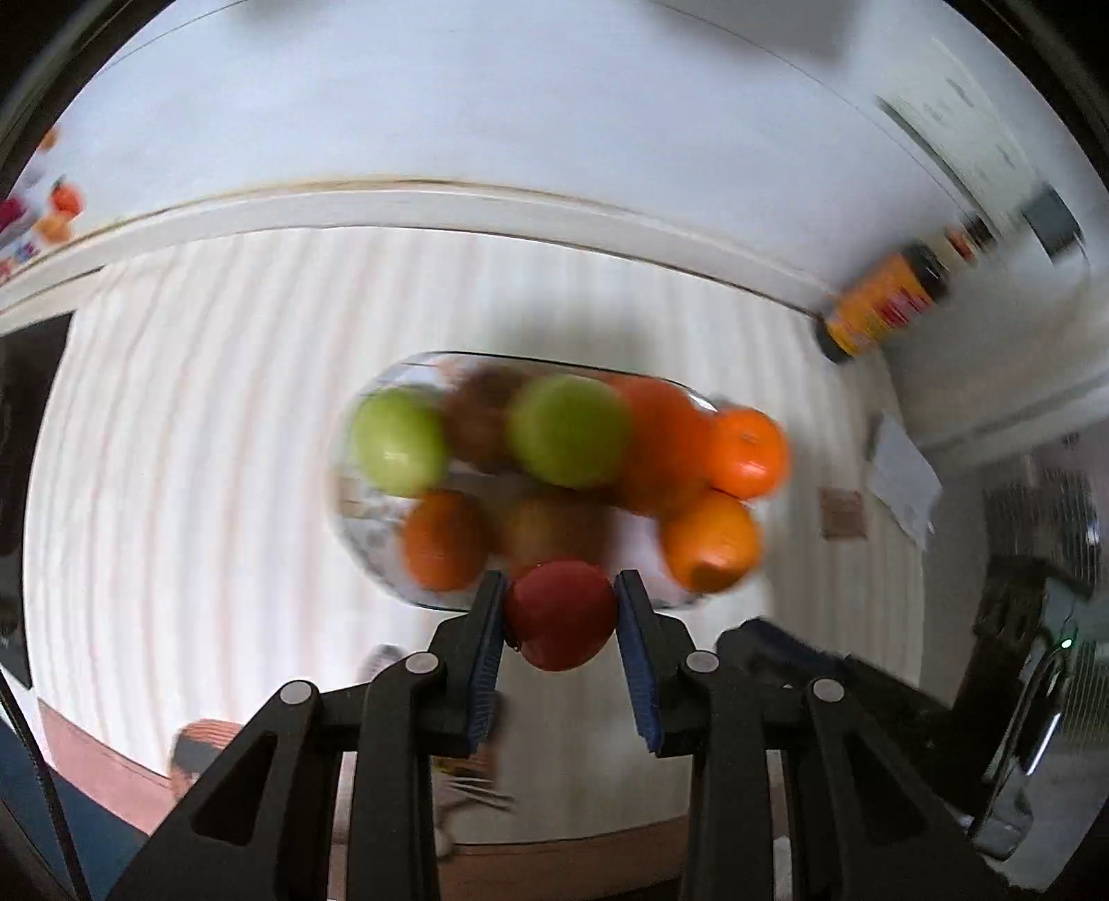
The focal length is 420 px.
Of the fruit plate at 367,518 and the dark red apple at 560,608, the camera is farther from the fruit plate.
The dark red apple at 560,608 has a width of 3.0 centimetres.
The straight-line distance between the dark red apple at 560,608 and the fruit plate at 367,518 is 16.6 centimetres.
